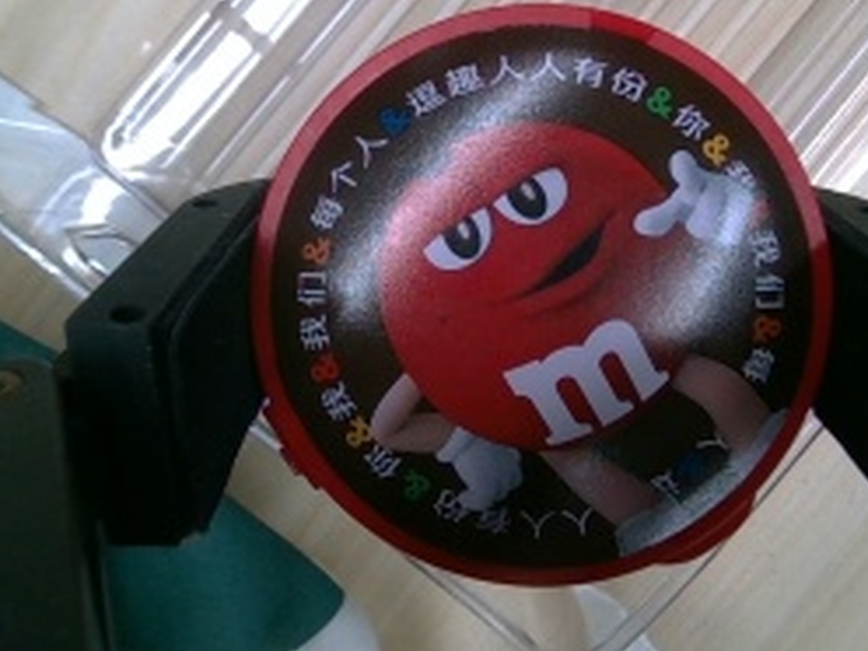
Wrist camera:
Input: How wide is the round red candy tin seen at column 544, row 260 where the fingers would close on it in mm?
Output: 57
Input: What distance separates the round red candy tin seen at column 544, row 260 from the camera in mm?
Output: 72
